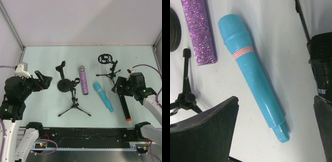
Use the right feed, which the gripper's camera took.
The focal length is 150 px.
the black mic at pixel (329, 67) ↔ the blue mic at pixel (253, 71) distance ... 121 millimetres
Distance (point (179, 129), point (261, 63)) ... 209 millimetres
the blue mic at pixel (253, 71) z distance from camera ... 242 millimetres
point (181, 71) depth value ... 412 millimetres
nearest to cam (the black mic at pixel (329, 67)|point (254, 30)) ... The black mic at pixel (329, 67)
camera depth of point (189, 124) ... 82 millimetres
more distant: point (182, 71) or point (179, 129) ... Point (182, 71)
real distance point (189, 124) to point (181, 71) ... 364 millimetres
